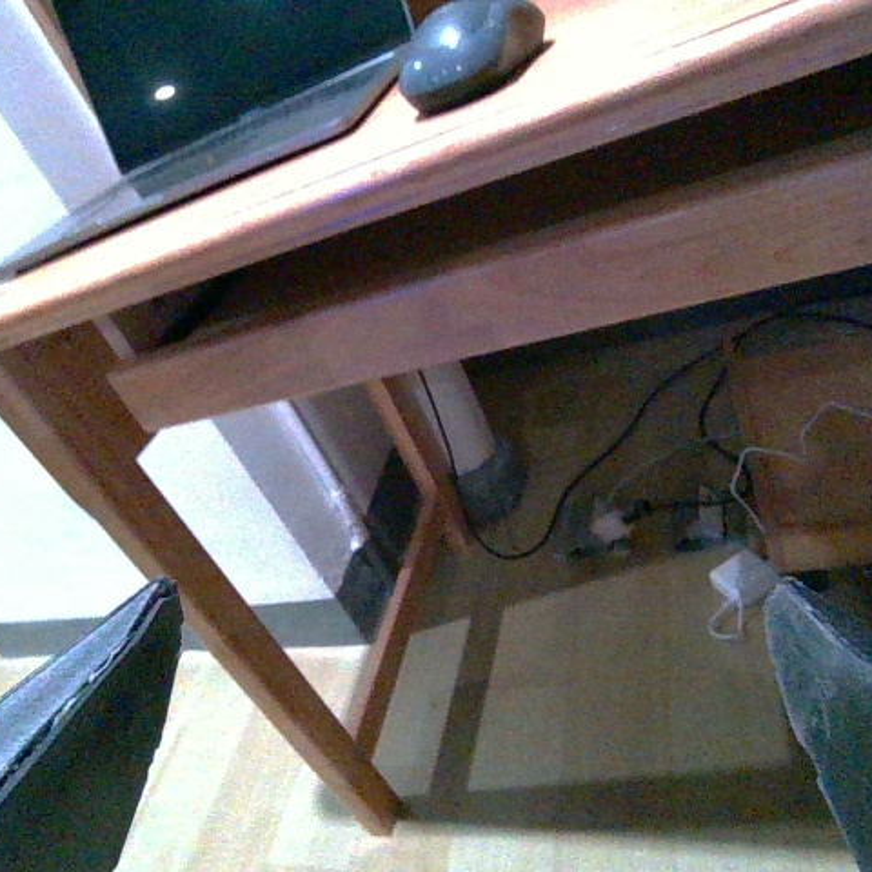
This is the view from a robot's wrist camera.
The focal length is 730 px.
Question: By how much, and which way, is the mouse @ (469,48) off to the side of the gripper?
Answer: 0.7 in right

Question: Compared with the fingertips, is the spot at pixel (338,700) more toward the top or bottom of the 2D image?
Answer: bottom

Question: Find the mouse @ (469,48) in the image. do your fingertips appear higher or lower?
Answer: lower

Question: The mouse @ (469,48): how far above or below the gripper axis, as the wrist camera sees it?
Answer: 2.5 in up

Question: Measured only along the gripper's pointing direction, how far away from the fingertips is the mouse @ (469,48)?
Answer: 11.4 in

